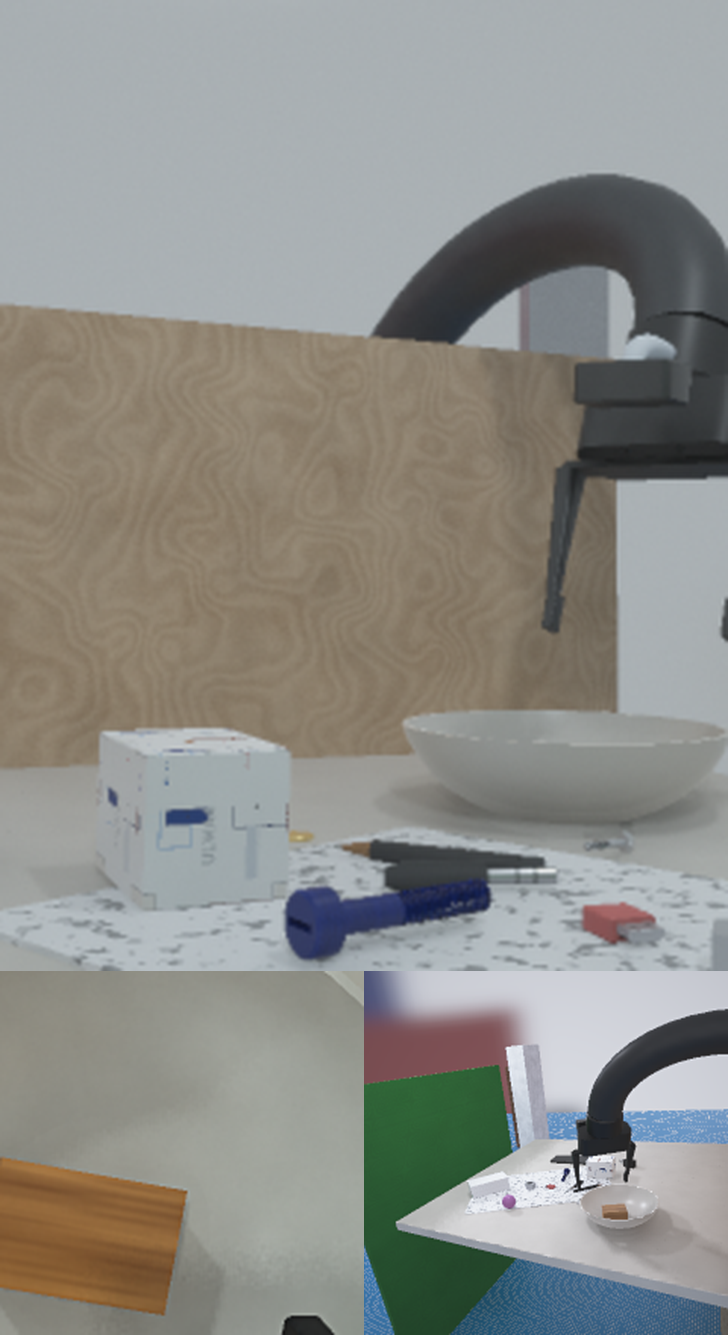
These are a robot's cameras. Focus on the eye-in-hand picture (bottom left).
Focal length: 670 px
(1) Is the block at (80, 1237) less than 100mm away from where the picture was taken?
1) Yes 2) No
Solution: 2) No
(2) how far away is the bowl at (268, 1235) from the camera in this shot
1) 244mm 2) 395mm 3) 150mm 4) 93mm
Solution: 1) 244mm
(3) Determine whether pixel (229, 1148) is positioned at a distance of less than 500mm from the camera.
1) No 2) Yes
Solution: 2) Yes
(4) Does pixel (48, 1114) fall at a range of less than 100mm from the camera?
1) Yes 2) No
Solution: 2) No
